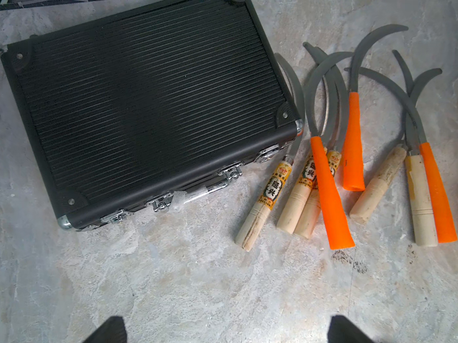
Question: Is the black ribbed latched case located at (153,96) located on the left relative to the gripper in this image? Return a boolean.
Answer: true

Question: how far is the black ribbed latched case in front of gripper along the direction its pointing
Give it in centimeters. Number only.
Answer: 21.1

Question: In image space from the wrist cam, does the gripper go up or down toward the black ribbed latched case?
Answer: up

